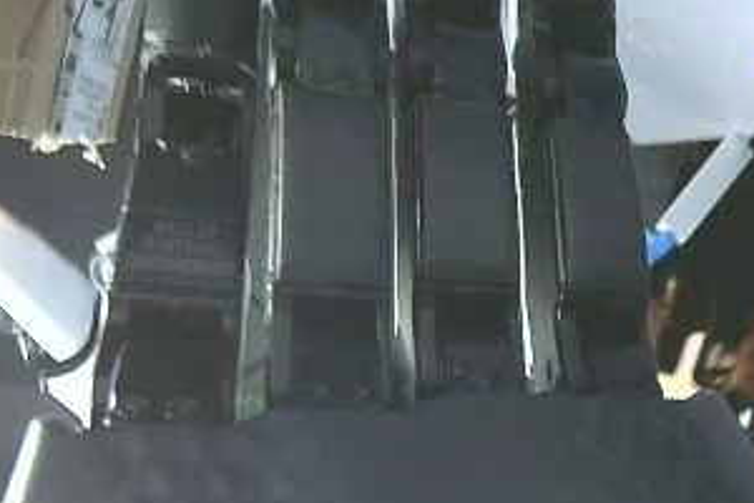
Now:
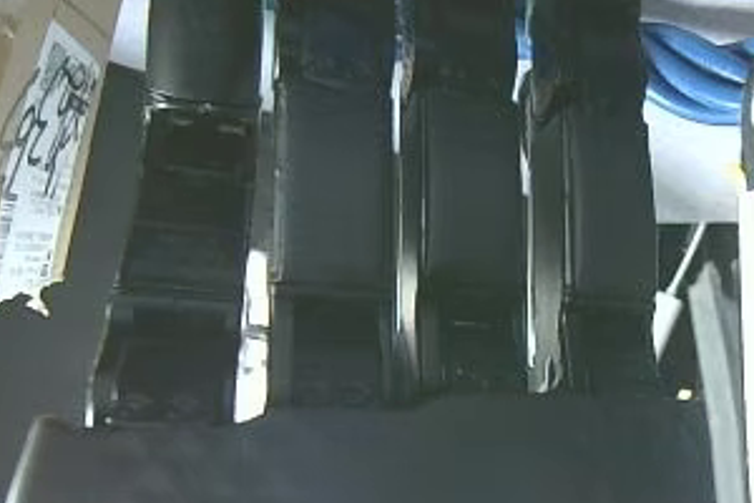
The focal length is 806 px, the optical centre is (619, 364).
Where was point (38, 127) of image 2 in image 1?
out of view
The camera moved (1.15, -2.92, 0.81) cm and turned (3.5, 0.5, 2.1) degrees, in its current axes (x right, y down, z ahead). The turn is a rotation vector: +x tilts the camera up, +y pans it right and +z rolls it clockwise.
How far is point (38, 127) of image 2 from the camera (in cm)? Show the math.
In image 1: out of view, so can't triangulate
Estimated depth ~ 23.9 cm
